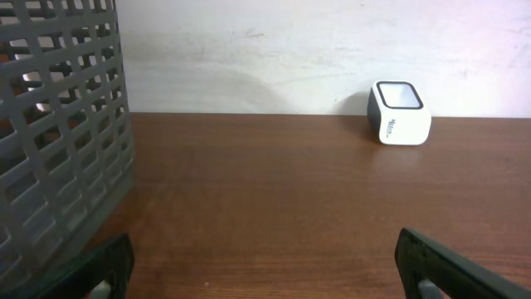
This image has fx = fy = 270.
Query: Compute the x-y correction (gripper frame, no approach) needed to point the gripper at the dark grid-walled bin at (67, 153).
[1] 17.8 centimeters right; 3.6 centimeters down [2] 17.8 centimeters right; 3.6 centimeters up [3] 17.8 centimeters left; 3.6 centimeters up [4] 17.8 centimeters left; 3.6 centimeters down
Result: [4] 17.8 centimeters left; 3.6 centimeters down
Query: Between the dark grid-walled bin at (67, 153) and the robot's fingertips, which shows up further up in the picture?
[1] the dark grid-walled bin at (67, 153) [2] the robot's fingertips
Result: [1] the dark grid-walled bin at (67, 153)
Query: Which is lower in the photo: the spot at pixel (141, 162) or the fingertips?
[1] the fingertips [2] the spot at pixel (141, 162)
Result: [1] the fingertips
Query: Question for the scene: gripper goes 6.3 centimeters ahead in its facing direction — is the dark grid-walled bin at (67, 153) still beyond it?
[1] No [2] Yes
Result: [2] Yes
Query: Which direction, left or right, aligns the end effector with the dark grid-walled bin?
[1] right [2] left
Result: [2] left
